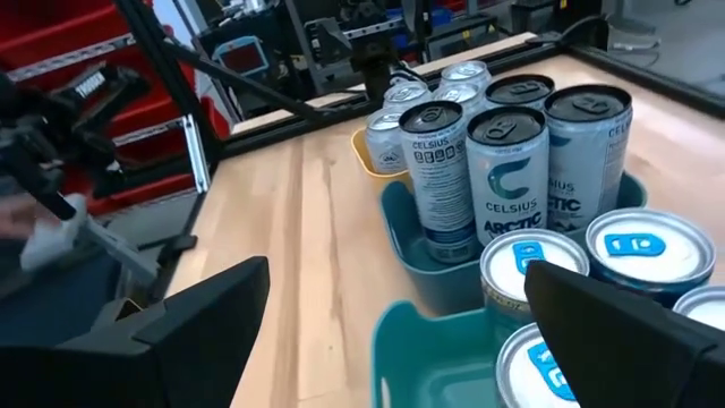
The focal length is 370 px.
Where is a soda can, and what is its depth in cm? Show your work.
Position in the image: (506, 141)
Endpoints: (471, 179), (547, 169)
Size in pixels = sqrt((547 - 471)**2 + (179 - 169)**2) = 77 px
Actual size ~ 5.3 cm
Distance from the camera = focal length * actual size / size in pixels = 370 * 5.3 / 77 = 25.5 cm
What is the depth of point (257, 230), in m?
0.53
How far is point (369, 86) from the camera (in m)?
0.71
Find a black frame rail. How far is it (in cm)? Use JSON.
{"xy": [547, 45], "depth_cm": 72.2}
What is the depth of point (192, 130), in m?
0.69
